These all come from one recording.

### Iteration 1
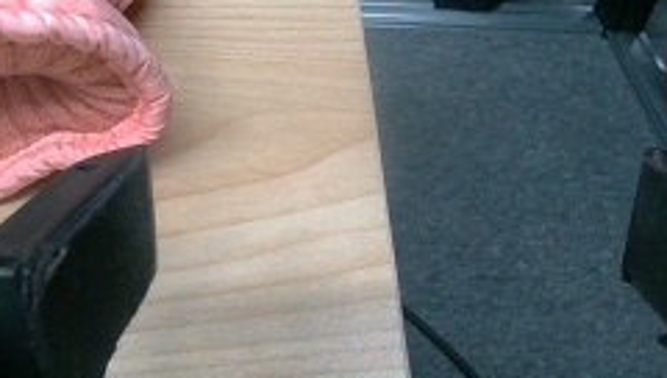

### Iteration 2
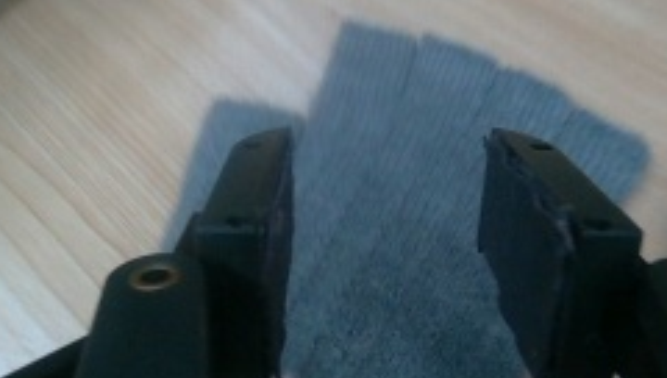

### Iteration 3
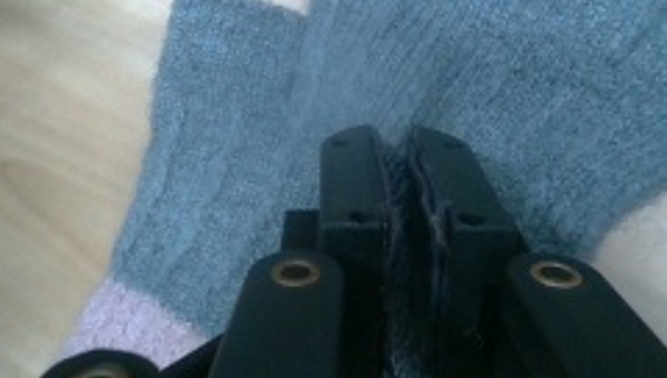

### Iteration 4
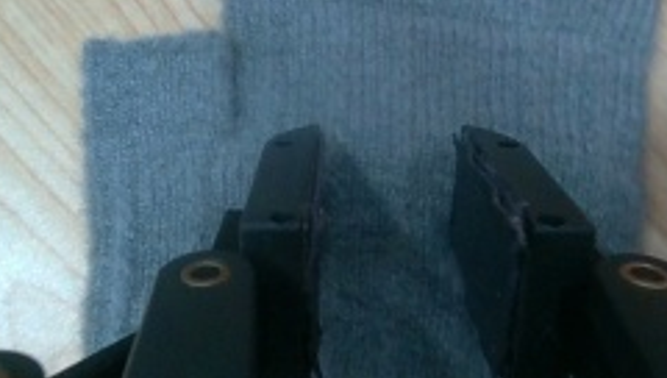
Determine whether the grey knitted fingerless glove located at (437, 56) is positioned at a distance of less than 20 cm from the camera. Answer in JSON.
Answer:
{"estimate": true}
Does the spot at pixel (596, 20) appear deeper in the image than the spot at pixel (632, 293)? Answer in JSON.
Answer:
{"estimate": true}
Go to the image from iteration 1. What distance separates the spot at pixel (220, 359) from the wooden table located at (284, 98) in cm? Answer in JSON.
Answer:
{"estimate_cm": 7.9}
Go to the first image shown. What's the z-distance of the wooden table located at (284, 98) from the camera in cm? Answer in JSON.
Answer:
{"estimate_cm": 17.5}
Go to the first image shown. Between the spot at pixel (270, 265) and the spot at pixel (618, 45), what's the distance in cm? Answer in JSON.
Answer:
{"estimate_cm": 122.5}
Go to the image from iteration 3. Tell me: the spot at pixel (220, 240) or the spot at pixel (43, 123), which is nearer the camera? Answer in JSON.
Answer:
{"estimate": "spot at pixel (220, 240)"}
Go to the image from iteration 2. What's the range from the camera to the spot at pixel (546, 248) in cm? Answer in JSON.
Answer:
{"estimate_cm": 8.0}
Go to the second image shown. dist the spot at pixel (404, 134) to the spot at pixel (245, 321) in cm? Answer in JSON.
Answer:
{"estimate_cm": 10.0}
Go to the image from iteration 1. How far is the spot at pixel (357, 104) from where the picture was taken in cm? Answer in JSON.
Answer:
{"estimate_cm": 17.5}
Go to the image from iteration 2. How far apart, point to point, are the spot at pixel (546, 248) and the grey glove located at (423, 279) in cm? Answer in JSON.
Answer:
{"estimate_cm": 7.0}
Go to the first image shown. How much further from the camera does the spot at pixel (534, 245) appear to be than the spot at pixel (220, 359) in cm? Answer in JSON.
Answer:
{"estimate_cm": 74.7}
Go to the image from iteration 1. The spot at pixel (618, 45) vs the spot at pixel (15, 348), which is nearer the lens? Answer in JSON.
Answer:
{"estimate": "spot at pixel (15, 348)"}
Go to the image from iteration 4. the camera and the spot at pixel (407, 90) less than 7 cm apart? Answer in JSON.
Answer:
{"estimate": false}
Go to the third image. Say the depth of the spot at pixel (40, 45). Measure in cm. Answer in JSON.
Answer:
{"estimate_cm": 18.5}
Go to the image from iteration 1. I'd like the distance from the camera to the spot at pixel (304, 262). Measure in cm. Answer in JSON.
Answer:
{"estimate_cm": 14.0}
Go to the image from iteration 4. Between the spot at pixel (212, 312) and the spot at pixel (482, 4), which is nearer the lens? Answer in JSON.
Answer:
{"estimate": "spot at pixel (212, 312)"}
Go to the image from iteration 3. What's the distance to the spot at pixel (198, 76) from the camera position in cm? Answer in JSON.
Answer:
{"estimate_cm": 12.0}
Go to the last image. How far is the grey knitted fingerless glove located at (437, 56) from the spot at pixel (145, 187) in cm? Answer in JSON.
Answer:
{"estimate_cm": 5.3}
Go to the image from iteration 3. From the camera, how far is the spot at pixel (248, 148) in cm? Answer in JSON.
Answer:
{"estimate_cm": 11.1}
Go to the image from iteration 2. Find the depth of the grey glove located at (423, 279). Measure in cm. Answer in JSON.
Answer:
{"estimate_cm": 14.8}
